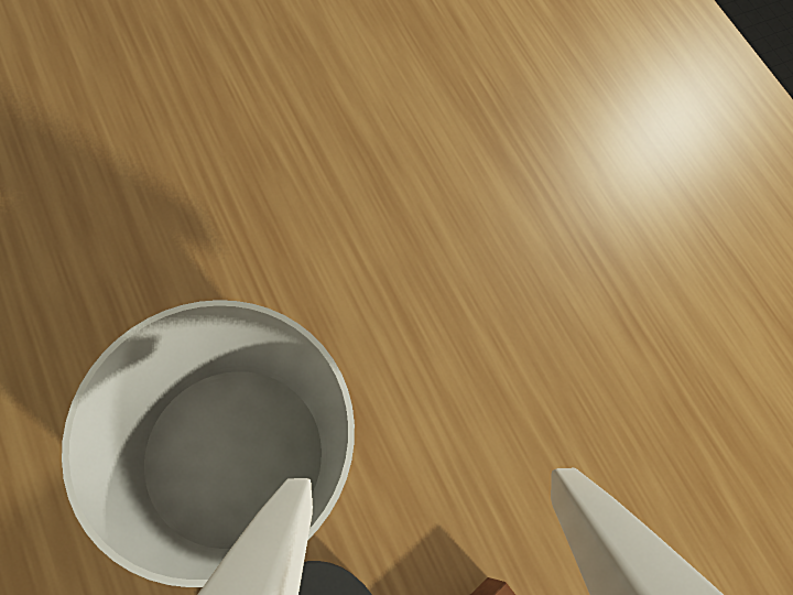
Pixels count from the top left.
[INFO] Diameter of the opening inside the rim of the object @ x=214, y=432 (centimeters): 8.6 centimetres
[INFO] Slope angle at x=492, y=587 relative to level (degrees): 89 deg
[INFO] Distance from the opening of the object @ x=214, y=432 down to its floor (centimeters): 6.9 centimetres
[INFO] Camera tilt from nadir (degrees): 22 deg
